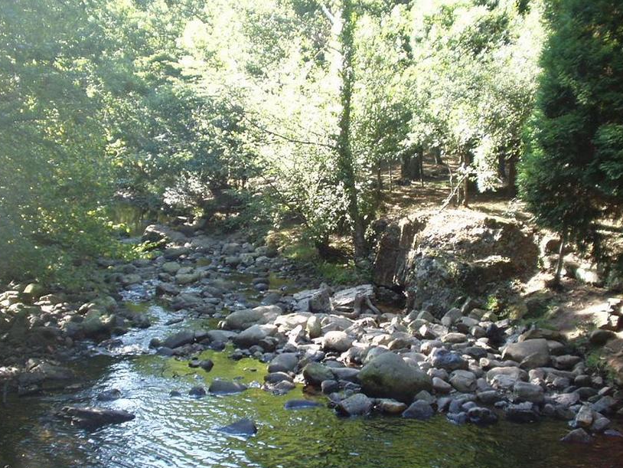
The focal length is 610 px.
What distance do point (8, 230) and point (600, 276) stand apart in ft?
38.7

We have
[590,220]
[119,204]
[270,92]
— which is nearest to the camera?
[590,220]

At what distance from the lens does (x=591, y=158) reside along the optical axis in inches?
390

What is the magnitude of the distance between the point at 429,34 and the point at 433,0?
6.63 ft

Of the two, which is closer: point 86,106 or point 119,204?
point 86,106

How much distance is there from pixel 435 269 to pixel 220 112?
43.7 ft

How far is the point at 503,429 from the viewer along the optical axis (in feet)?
29.2

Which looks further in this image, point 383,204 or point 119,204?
point 119,204

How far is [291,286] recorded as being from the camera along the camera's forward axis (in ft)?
65.7

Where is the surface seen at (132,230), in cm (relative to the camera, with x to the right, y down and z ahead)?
(-873, -18, 3018)

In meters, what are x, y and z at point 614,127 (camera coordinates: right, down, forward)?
(4.52, -1.58, 9.07)

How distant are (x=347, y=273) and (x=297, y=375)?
849 centimetres

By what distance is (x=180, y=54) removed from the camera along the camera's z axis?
1273 inches

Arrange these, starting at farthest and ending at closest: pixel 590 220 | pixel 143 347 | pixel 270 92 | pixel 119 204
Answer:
1. pixel 119 204
2. pixel 270 92
3. pixel 143 347
4. pixel 590 220

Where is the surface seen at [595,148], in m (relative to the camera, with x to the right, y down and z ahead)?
(4.55, -1.37, 9.74)

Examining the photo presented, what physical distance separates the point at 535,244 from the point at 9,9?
40.3 feet

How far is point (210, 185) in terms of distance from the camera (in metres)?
30.2

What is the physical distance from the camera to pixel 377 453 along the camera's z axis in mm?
8102

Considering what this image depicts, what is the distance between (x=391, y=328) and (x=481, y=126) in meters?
6.55

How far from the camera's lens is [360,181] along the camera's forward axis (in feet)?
65.8

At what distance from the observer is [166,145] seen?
95.0 ft

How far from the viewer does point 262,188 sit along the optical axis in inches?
888

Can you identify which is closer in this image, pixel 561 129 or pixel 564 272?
pixel 561 129
